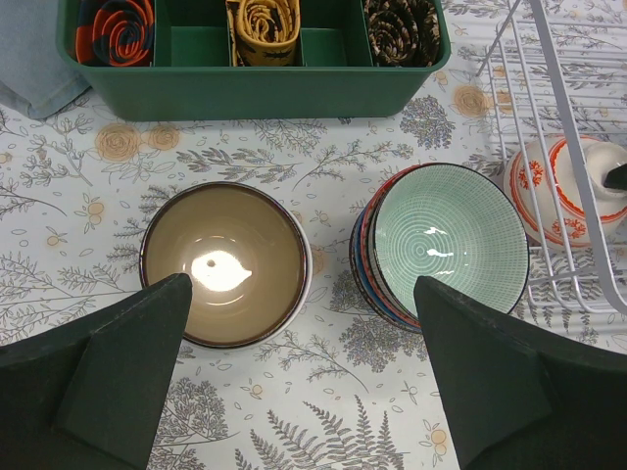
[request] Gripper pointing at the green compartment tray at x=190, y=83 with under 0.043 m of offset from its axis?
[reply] No
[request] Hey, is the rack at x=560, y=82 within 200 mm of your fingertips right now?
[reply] No
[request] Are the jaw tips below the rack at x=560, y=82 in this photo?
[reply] Yes
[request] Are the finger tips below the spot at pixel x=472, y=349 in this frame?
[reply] No
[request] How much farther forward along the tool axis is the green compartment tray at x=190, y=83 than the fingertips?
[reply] 202 mm
